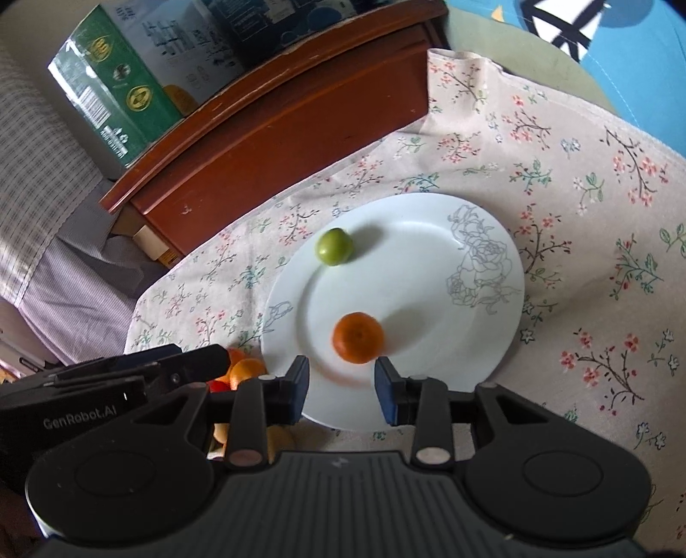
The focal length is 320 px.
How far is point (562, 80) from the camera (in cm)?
14.4
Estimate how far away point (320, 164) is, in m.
0.373
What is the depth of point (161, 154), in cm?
30.6
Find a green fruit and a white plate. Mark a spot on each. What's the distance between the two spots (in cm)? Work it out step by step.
Green fruit: at (334, 245), depth ~ 26.4 cm
White plate: at (434, 268), depth ~ 22.8 cm
Offset in the image plane ~ 7.7 cm
Depth offset = 26.4 - 22.8 = 3.6 cm
Straight-line distance = sqrt(offset in the image plane**2 + depth offset**2) = sqrt(7.7**2 + 3.6**2) = 8.5 cm
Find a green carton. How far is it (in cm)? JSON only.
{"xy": [115, 68], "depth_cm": 22.0}
